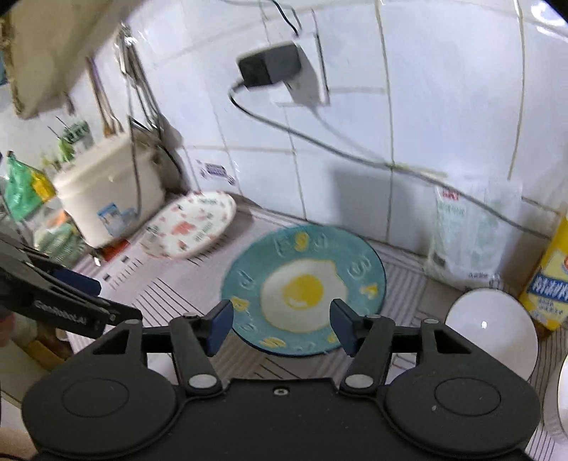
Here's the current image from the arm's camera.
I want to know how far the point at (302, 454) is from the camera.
approximately 36 mm
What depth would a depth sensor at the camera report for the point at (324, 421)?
approximately 45 mm
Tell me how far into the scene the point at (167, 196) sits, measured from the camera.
approximately 636 mm
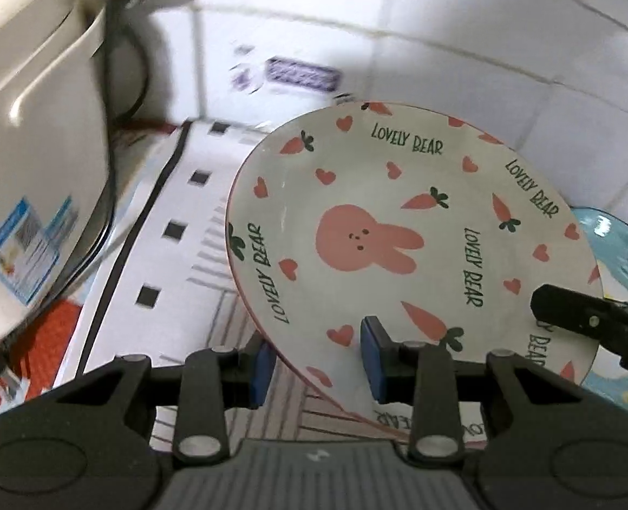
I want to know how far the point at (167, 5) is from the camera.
approximately 263 mm
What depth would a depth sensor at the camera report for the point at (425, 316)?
approximately 175 mm
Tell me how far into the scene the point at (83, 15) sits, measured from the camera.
approximately 187 mm
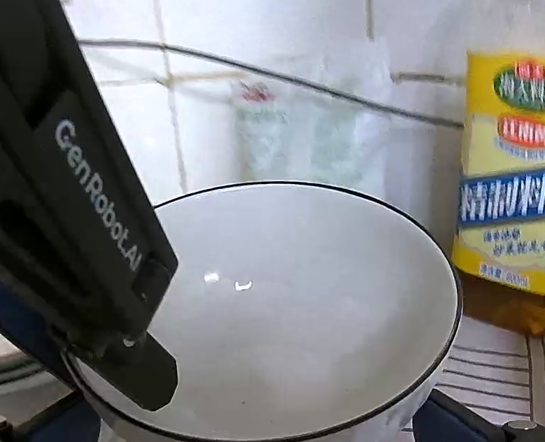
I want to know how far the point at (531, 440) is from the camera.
approximately 77 mm
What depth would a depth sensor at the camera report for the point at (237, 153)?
approximately 386 mm
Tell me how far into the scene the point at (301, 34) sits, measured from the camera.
approximately 332 mm
